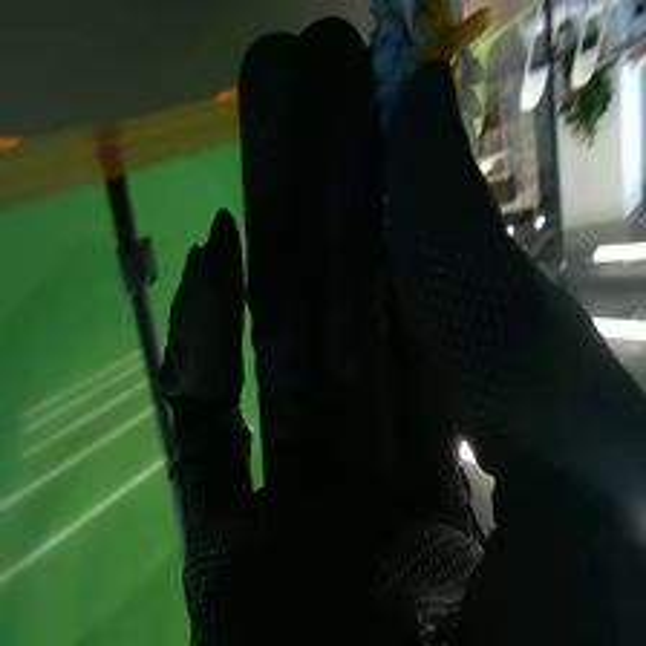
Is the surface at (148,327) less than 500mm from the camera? yep
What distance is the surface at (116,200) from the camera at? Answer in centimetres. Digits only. 36.1
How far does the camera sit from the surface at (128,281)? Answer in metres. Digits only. 0.369
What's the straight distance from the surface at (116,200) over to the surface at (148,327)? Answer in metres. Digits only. 0.086
